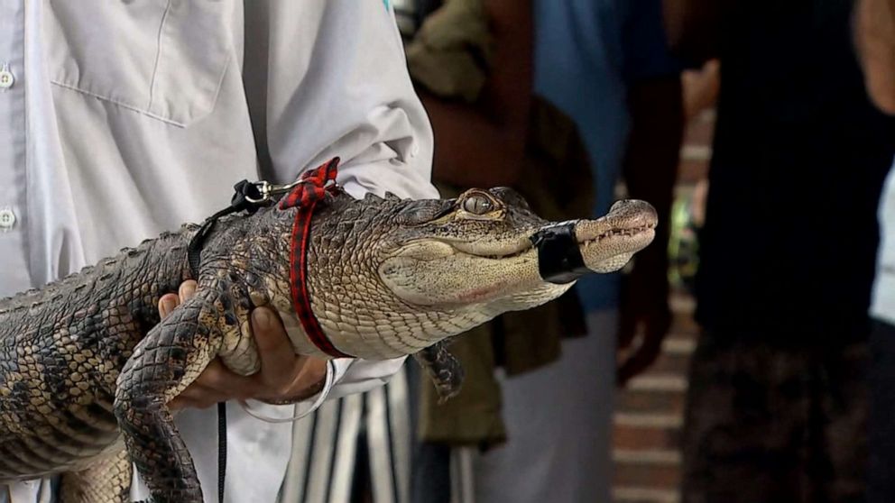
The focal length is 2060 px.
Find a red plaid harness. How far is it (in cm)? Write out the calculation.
Position in the image: (299, 249)
Opposite edges: (307, 171), (318, 348)
Span in the image = sqrt((318 - 307)**2 + (348 - 171)**2) = 177 px
Physical span ~ 12.9 cm
Distance from the camera = focal length * physical span / span in the image = 2060 * 12.9 / 177 = 150.1 cm
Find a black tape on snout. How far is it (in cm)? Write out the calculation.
Position in the image: (559, 253)
Opposite edges: (550, 225), (568, 282)
Span in the image = sqrt((568 - 550)**2 + (282 - 225)**2) = 60 px
Physical span ~ 3.9 cm
Distance from the camera = focal length * physical span / span in the image = 2060 * 3.9 / 60 = 133.9 cm
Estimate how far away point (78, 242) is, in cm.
168.1
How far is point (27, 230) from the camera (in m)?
1.677
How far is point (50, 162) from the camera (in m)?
1.661
